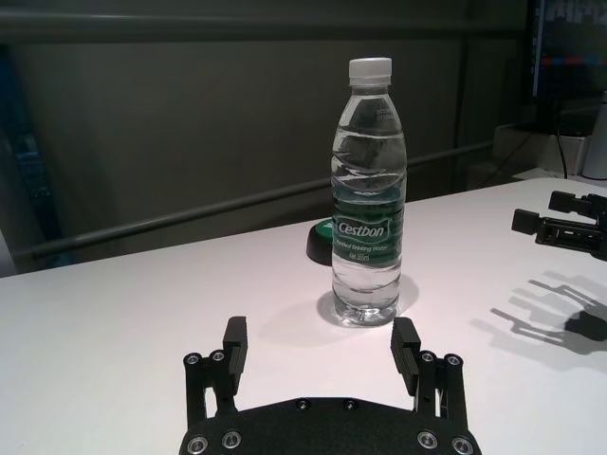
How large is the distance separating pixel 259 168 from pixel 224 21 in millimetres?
409

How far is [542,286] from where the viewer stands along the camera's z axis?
0.398 metres

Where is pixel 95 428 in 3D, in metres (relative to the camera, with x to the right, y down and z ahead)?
(-0.145, 0.143, 0.261)

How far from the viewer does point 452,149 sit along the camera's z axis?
4.548 ft

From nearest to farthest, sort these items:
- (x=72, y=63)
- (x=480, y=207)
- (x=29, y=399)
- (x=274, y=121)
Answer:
1. (x=29, y=399)
2. (x=480, y=207)
3. (x=72, y=63)
4. (x=274, y=121)

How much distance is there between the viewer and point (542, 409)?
0.258 metres

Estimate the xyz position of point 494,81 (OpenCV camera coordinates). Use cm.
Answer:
(72.6, -54.2, 137.7)

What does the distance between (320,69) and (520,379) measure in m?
0.913

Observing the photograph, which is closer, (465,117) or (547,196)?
(547,196)

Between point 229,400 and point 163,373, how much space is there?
20.3 cm

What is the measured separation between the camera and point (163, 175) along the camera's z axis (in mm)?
910

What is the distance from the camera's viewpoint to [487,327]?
0.342m

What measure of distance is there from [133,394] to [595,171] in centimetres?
121.7

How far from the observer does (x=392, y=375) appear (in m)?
0.292

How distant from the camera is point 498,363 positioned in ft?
0.985

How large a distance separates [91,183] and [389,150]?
2.534 feet

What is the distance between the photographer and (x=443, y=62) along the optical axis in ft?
4.030

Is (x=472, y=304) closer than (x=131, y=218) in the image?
Yes

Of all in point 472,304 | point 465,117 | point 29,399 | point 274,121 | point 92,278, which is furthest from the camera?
point 465,117

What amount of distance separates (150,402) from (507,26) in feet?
4.480

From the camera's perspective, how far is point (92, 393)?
292 millimetres

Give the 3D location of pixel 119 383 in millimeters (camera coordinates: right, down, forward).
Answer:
(-147, 127, 300)
